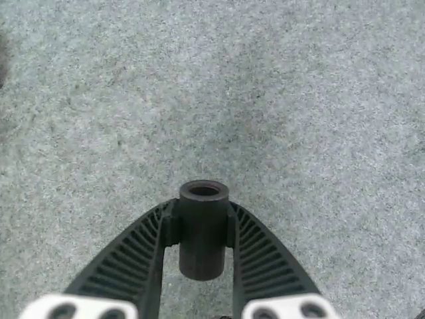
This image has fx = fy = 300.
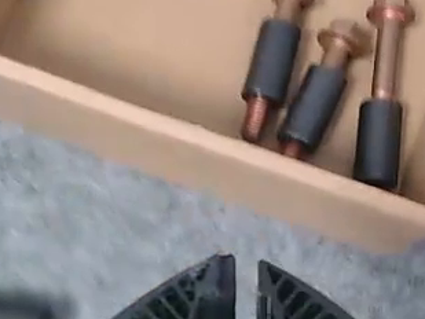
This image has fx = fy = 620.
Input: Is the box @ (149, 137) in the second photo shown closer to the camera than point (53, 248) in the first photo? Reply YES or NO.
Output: YES
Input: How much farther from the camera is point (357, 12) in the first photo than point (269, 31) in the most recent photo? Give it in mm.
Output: 78 mm
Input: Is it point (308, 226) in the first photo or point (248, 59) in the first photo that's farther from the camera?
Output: point (248, 59) in the first photo
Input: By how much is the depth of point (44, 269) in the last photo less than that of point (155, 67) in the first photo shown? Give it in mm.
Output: 64 mm
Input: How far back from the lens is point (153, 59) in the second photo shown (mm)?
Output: 270 mm
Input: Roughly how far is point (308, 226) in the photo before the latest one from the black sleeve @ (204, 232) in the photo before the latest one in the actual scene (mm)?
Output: 171 mm
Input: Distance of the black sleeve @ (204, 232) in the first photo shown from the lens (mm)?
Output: 125 mm
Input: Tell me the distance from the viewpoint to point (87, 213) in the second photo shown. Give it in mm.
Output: 256 mm
